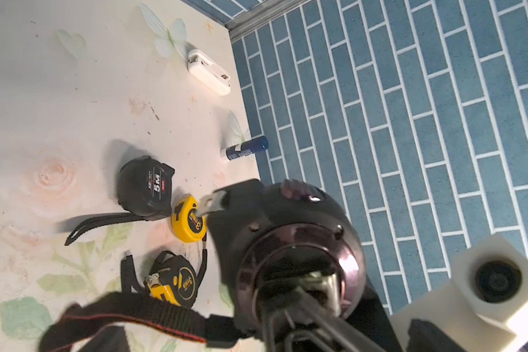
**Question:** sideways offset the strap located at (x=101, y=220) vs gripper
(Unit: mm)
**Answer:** 191 mm left

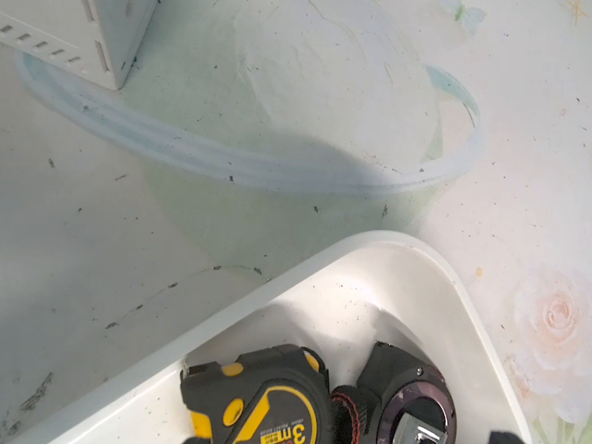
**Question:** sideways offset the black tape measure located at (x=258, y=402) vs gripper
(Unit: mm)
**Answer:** 40 mm left

